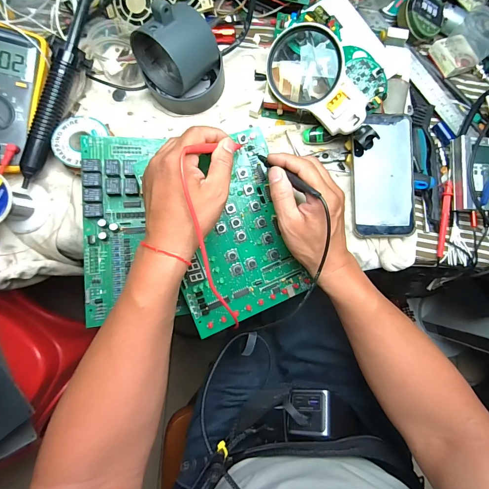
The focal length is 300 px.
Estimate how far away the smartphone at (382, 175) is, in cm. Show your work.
Edges: (383, 114), (382, 236)
Physical size across the view ≈ 16.4 cm
Apparent size = √((383 − 382)² + (236 − 114)²) = 122 px
Depth = focal length × physical size ÷ apparent size = 300 × 16.4 ÷ 122 = 40.3 cm
